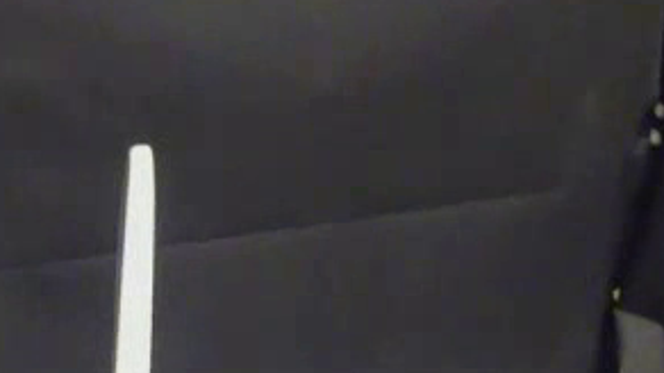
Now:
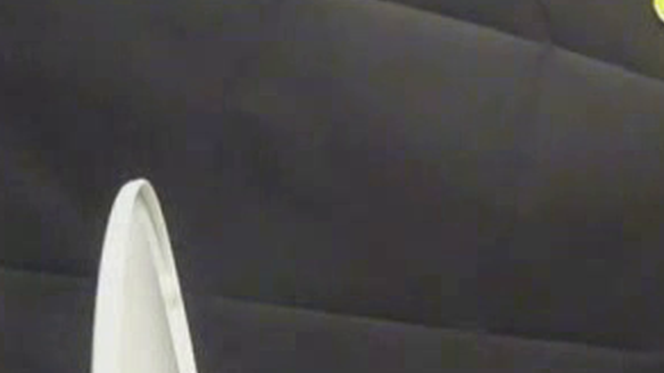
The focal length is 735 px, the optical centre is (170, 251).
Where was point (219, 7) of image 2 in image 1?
out of view
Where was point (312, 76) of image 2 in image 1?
[52, 27]
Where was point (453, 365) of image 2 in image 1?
[332, 265]
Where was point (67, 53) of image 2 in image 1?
out of view
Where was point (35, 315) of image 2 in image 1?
out of view
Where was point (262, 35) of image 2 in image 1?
out of view
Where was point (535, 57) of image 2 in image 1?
out of view
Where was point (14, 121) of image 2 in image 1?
out of view
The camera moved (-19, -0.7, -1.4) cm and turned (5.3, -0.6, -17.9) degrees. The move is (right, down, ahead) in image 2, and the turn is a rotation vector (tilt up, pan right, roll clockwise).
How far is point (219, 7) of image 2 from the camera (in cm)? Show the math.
Same point in image 1: out of view, so can't triangulate
Depth ~ 73.5 cm
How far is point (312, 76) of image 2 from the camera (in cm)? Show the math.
Same point in image 1: (52, 27)
Lens distortion: too large to triangulate
Depth ~ 76.1 cm
